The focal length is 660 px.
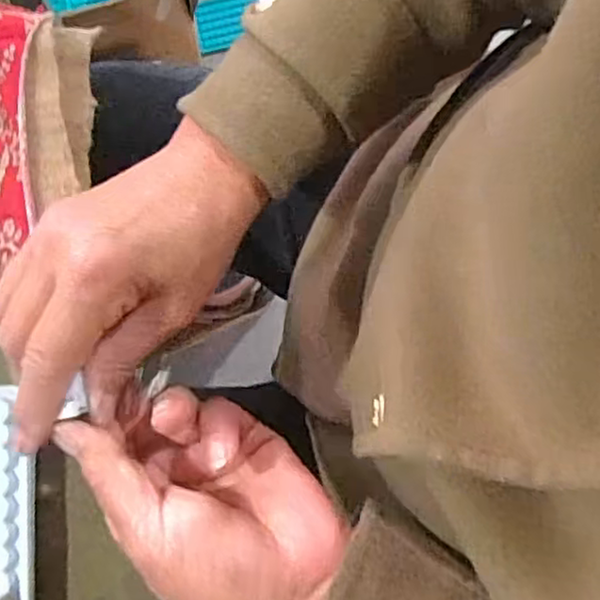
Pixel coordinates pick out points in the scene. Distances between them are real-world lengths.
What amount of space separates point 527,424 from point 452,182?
0.094 metres

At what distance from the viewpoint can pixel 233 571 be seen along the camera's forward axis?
0.819 ft

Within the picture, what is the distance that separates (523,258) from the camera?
8.41 inches

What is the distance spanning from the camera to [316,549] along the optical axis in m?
0.264

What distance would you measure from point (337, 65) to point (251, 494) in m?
0.181

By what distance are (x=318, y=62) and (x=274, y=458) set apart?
16.8cm

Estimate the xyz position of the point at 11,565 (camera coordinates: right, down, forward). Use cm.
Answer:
(-14.1, 12.8, 33.2)

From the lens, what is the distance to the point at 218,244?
271mm

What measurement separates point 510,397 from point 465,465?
2.6 cm

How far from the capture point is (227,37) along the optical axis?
1.057 metres

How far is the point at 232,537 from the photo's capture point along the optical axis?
0.257 metres

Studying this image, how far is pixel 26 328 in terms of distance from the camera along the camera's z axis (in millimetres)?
253

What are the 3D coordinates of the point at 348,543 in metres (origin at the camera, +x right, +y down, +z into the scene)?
(0.017, 0.090, 0.272)

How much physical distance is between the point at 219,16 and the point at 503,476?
1.002 metres

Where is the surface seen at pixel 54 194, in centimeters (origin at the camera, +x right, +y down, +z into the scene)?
(-13.1, -5.6, 33.8)

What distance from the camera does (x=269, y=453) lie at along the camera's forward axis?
0.296 metres

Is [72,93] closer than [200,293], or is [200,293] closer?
[200,293]

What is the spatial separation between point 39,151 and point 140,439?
6.34 inches

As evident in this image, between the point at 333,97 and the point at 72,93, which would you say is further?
the point at 72,93

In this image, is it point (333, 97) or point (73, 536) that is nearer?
point (333, 97)

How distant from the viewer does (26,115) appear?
1.093 feet
